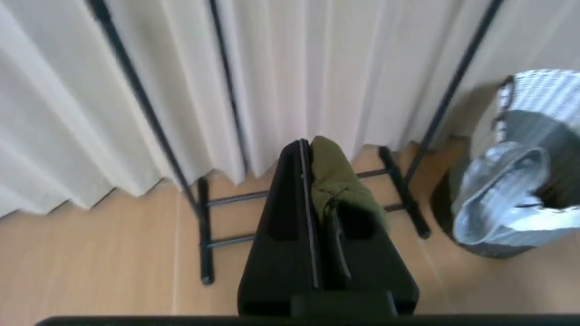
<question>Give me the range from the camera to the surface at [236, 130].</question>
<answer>Maybe 96.2 centimetres.</answer>
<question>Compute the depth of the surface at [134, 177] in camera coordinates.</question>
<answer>104.1 centimetres or so.</answer>
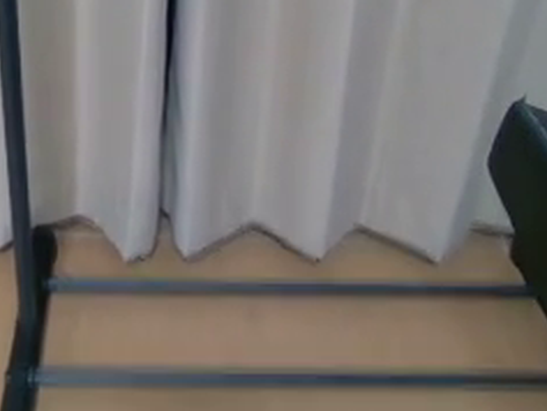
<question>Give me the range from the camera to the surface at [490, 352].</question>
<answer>Maybe 110.6 centimetres.</answer>
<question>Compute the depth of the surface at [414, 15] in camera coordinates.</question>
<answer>100.4 centimetres or so.</answer>
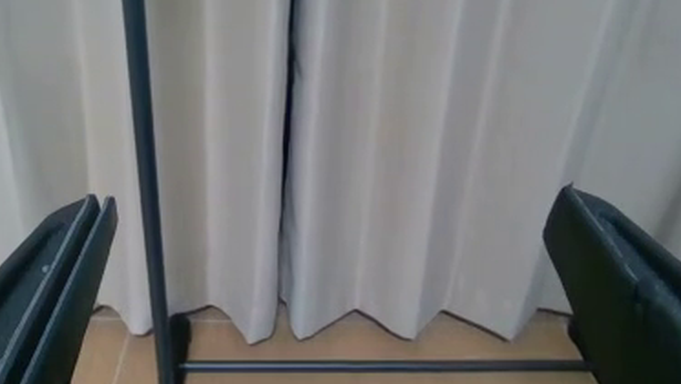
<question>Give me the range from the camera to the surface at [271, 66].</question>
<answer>Maybe 80.6 centimetres.</answer>
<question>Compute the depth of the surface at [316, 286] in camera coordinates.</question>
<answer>101.8 centimetres or so.</answer>
